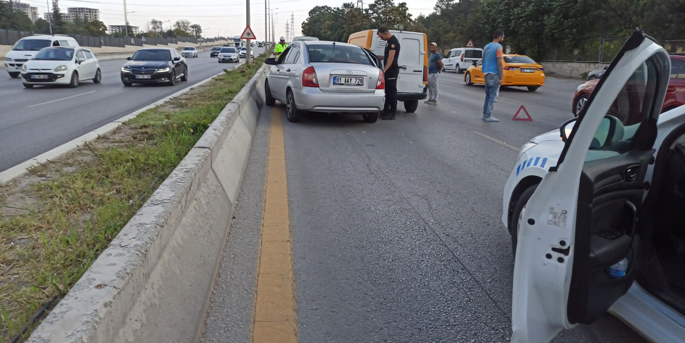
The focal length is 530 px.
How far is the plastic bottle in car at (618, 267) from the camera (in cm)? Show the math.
Endpoints: (607, 273), (629, 261)
Actual size ≈ 12.3 cm
Apparent size = √((629 − 607)² + (273 − 261)²) = 25 px
Depth = focal length × actual size ÷ apparent size = 530 × 12.3 ÷ 25 = 260.8 cm
